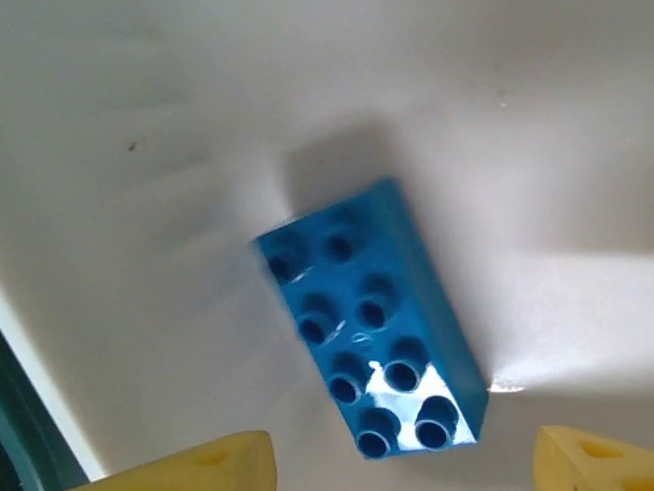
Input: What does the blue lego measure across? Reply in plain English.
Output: About 3.5 centimeters, judging by the image.
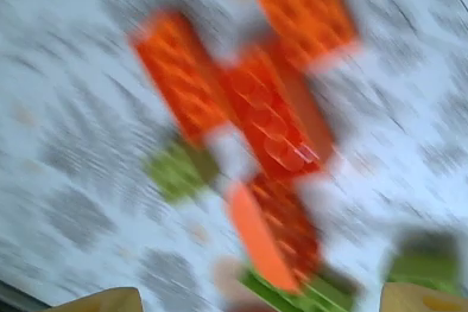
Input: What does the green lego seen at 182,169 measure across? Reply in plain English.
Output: About 3.4 centimeters, judging by the image.
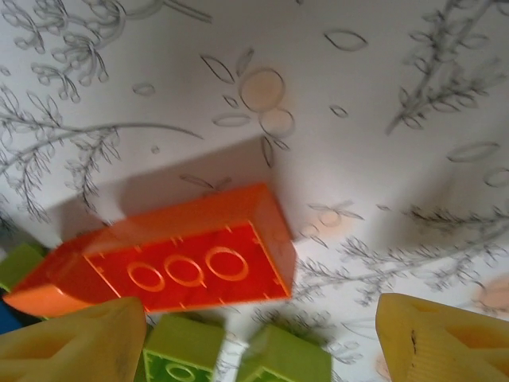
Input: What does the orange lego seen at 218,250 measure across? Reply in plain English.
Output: About 3.5 centimeters, judging by the image.
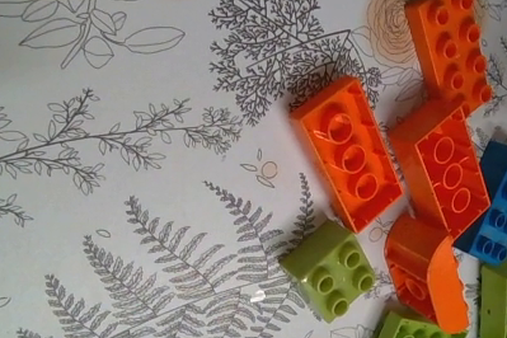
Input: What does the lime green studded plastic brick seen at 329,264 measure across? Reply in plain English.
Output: About 3.1 centimeters, judging by the image.
